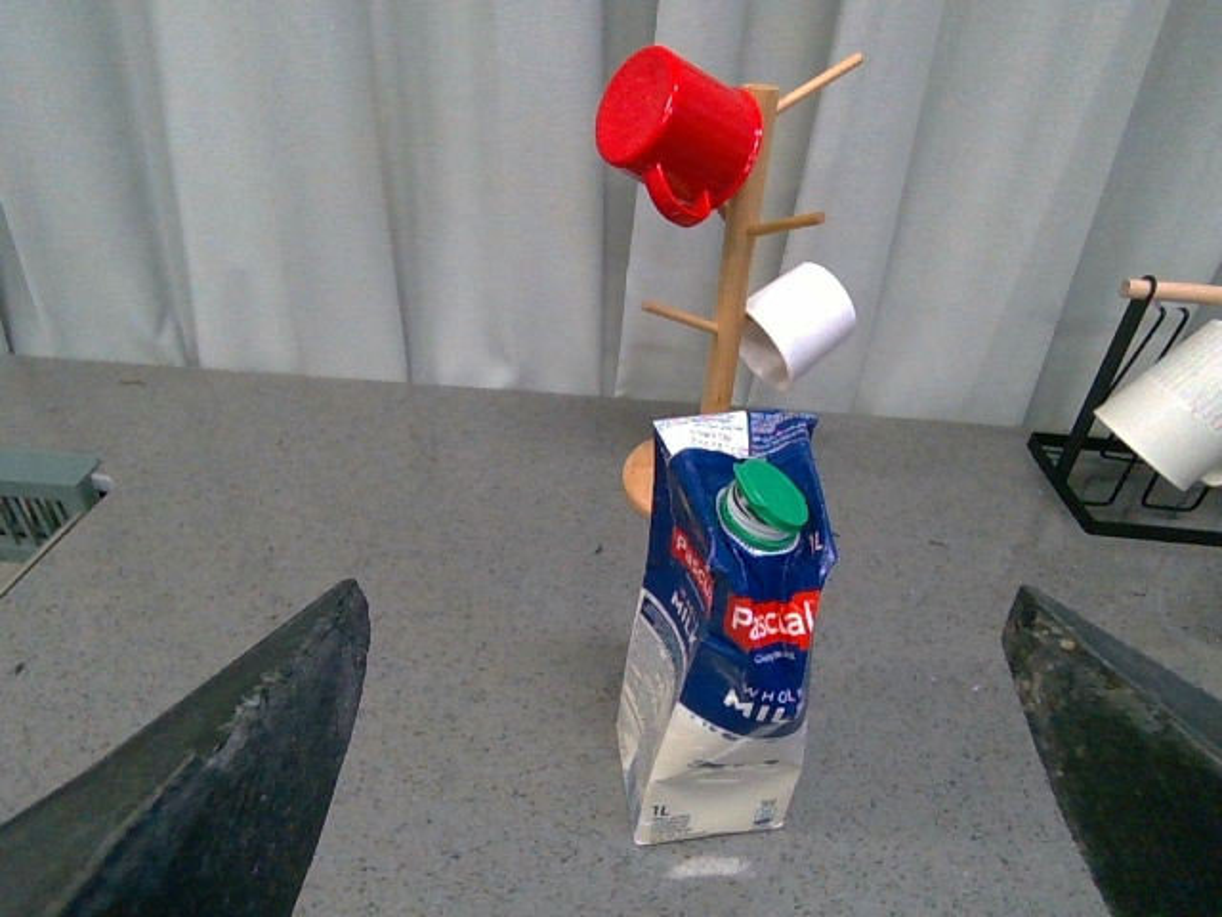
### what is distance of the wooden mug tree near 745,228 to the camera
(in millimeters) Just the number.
474

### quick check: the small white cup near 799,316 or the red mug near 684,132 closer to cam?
red mug

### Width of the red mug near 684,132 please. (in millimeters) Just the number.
65

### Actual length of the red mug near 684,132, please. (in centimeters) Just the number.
9.2

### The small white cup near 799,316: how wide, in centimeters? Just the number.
8.6

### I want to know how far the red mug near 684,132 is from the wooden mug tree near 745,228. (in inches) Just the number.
3.6

